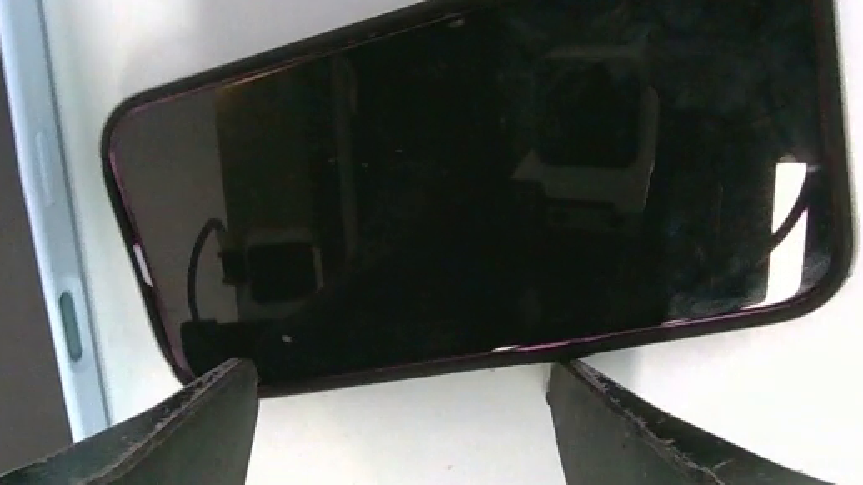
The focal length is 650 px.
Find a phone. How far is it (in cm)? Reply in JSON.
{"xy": [580, 155], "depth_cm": 13.2}
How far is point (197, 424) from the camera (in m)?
0.110
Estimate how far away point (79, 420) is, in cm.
17.7
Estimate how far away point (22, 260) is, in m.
0.166
